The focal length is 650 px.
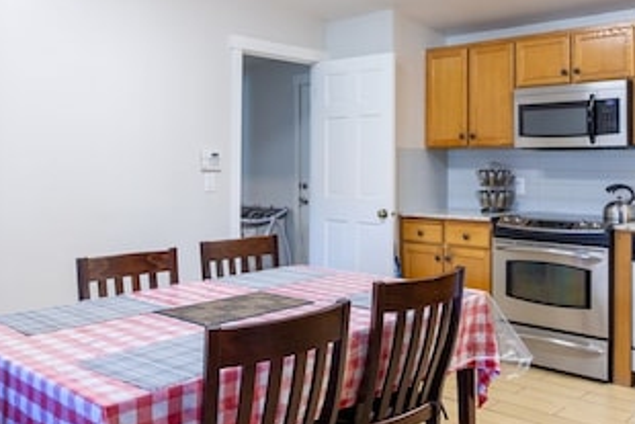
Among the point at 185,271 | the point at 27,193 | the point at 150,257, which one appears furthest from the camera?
the point at 185,271

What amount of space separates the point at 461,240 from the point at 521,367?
880 mm

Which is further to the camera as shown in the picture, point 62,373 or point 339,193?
point 339,193

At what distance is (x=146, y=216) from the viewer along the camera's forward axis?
155 inches

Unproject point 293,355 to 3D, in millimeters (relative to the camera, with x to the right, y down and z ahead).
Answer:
(-51, 337, 1606)

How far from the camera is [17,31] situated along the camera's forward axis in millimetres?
3372

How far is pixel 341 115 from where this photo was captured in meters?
4.57

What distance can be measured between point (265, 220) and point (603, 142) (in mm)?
2997

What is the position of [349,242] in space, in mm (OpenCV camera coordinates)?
(231, 204, 4570)

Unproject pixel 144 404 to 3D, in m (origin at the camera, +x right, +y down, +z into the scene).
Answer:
(-0.37, 0.41, 1.48)

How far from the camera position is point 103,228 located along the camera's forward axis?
3.76 m

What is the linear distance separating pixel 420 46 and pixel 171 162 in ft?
6.69

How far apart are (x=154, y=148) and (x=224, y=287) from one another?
5.17ft

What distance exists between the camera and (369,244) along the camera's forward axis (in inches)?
174

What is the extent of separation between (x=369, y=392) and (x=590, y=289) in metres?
2.18

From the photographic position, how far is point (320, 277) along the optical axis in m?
2.81

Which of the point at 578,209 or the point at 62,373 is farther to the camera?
the point at 578,209

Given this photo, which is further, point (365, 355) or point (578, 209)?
point (578, 209)

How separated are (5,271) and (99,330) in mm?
1652

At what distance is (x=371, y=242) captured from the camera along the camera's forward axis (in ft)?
14.5

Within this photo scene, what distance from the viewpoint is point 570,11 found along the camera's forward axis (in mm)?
4154

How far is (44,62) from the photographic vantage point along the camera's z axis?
11.4 ft

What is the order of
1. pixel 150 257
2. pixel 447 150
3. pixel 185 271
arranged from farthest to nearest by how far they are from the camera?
pixel 447 150
pixel 185 271
pixel 150 257
